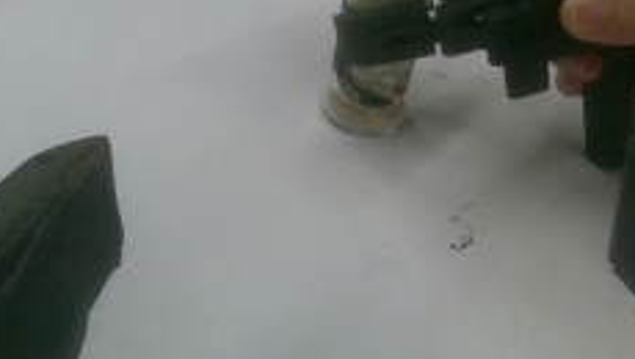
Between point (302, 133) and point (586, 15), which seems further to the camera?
point (302, 133)

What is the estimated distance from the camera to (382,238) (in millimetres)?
236

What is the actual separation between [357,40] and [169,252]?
0.111 metres

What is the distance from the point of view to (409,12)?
232 mm

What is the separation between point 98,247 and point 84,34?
0.271 m

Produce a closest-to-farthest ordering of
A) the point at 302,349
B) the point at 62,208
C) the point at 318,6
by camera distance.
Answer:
the point at 62,208 < the point at 302,349 < the point at 318,6

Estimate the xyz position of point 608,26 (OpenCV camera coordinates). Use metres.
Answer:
(0.099, -0.052, 0.201)

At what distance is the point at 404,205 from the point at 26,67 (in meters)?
0.196

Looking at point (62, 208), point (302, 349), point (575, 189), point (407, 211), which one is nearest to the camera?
point (62, 208)

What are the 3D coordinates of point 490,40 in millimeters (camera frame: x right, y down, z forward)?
(63, -51, 217)

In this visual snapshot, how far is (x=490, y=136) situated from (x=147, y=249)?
174mm

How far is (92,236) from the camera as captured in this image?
3.30 inches

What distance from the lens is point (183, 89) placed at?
295mm

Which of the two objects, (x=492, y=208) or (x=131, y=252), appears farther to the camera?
(x=492, y=208)

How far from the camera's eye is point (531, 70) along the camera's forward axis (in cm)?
23.1

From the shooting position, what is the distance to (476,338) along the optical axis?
8.12 inches

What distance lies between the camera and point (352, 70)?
10.38 inches

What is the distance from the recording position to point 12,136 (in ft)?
0.823

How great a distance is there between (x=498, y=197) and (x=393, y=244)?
0.060 m

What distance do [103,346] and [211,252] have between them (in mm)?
49

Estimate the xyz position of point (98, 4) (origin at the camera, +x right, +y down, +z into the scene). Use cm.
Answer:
(-13.2, -10.5, 34.9)

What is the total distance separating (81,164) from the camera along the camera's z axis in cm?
8.2

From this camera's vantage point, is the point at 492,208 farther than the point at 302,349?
Yes
